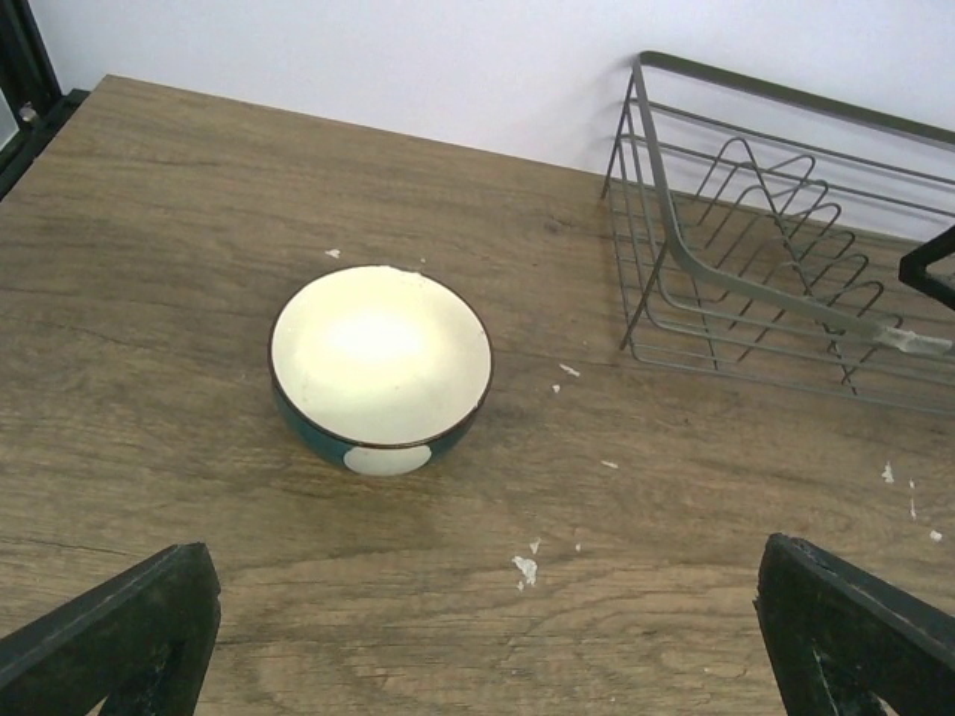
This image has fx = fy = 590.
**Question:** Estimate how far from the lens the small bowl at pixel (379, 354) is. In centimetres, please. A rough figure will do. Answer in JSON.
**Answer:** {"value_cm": 35}

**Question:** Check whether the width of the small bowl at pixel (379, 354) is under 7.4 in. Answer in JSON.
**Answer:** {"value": true}

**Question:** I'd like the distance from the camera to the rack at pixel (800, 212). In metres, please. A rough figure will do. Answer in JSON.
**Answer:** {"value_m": 0.57}

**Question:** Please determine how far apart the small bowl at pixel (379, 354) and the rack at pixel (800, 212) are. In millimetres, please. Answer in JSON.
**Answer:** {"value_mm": 457}

